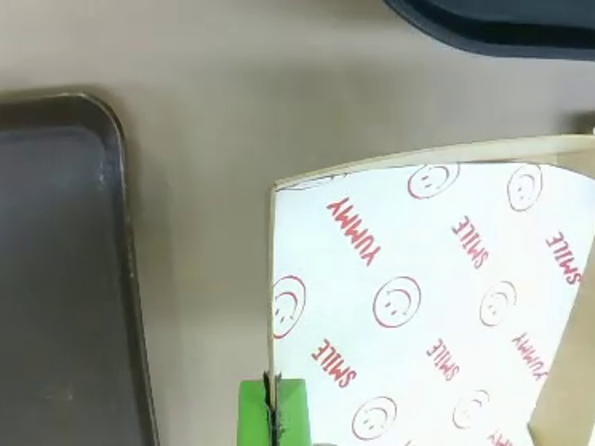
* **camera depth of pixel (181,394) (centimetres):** 38.0
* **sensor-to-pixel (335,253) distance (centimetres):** 15.1
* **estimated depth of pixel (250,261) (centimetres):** 36.1
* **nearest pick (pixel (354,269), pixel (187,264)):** pixel (354,269)
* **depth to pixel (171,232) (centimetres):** 35.4
